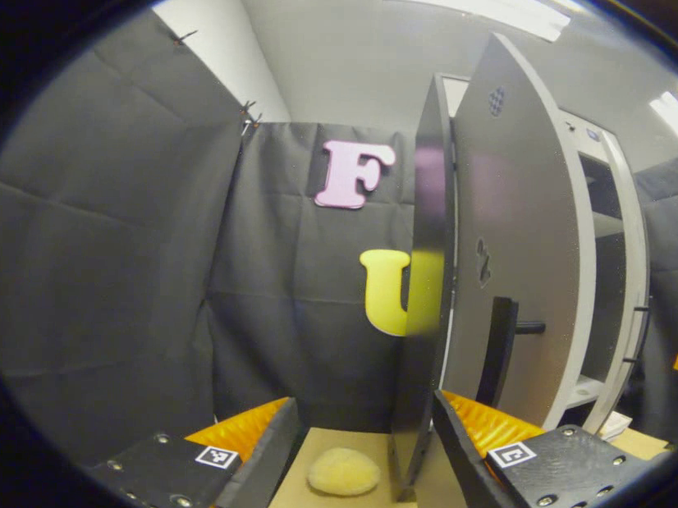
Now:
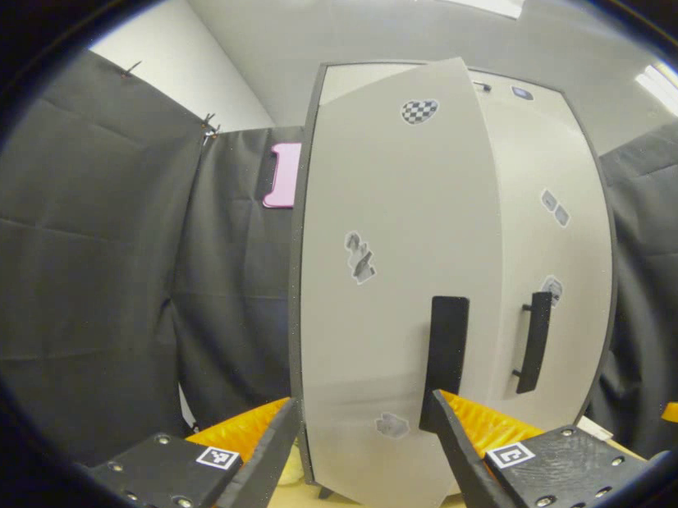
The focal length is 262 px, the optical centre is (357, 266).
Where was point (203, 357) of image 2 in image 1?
[242, 363]
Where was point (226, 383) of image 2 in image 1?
[267, 394]
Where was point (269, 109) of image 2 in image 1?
[292, 110]
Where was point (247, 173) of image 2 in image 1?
[296, 168]
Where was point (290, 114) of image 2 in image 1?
[309, 112]
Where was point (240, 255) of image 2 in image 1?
[290, 254]
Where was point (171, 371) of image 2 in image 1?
[207, 381]
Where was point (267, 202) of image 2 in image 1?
[319, 200]
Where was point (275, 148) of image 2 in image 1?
[327, 144]
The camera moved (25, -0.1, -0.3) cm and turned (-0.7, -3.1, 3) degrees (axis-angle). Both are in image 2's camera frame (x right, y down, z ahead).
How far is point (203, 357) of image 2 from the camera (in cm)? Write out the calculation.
Match in image 1: (242, 363)
Lens distortion: too large to triangulate
Depth by eye ≈ 81.0 cm
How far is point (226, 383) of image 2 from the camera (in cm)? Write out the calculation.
Match in image 1: (267, 394)
Lens distortion: too large to triangulate
Depth by eye ≈ 81.7 cm
